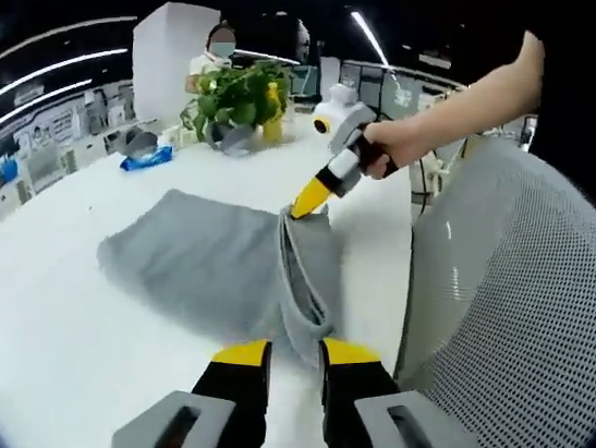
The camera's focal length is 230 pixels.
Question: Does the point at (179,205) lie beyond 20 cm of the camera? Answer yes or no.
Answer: Yes

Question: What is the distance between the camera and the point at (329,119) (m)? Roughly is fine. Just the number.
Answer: 0.28

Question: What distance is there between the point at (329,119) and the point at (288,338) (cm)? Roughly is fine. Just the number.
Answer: 26

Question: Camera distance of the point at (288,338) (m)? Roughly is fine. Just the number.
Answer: 0.17

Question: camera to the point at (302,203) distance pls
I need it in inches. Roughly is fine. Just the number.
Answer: 10

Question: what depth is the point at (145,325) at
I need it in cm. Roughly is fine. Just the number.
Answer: 17

